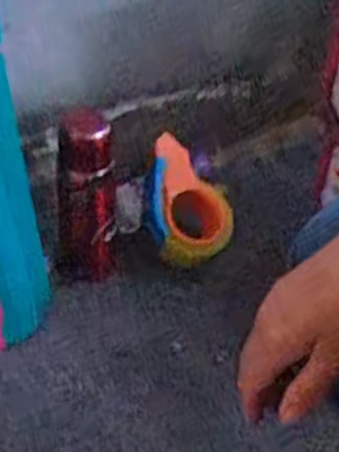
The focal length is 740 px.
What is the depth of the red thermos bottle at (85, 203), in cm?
87.4
